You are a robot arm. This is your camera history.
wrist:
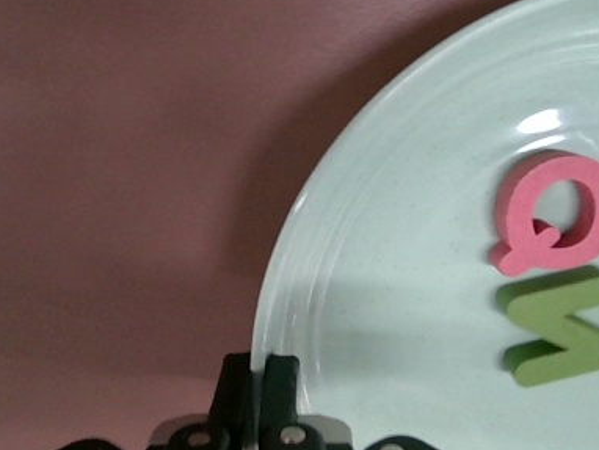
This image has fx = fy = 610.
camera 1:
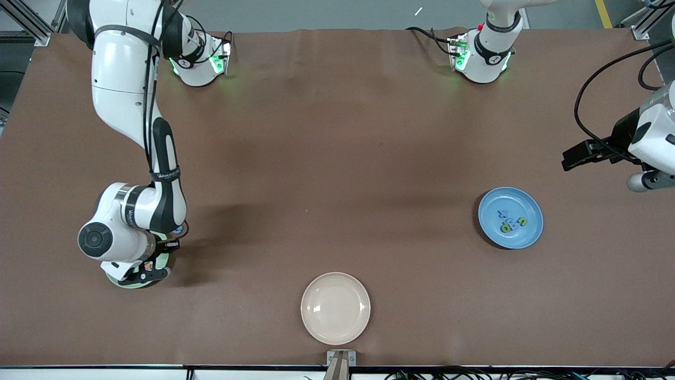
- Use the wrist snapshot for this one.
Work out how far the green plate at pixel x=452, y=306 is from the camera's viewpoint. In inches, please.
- Relative to the camera, the green plate at pixel x=452, y=306 sits at a depth of 6.8 inches.
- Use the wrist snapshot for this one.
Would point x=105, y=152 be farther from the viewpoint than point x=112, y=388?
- No.
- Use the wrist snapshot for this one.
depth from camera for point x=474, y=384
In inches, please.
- The distance between the lens and point x=474, y=384 is 7.2 inches.
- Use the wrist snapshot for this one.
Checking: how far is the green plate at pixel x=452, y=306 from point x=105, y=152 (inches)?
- A string stretched from the green plate at pixel x=452, y=306 to point x=105, y=152 would measure 4.1 inches.
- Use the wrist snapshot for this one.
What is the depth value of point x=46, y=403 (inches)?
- In camera coordinates, point x=46, y=403 has a depth of 7.0 inches.
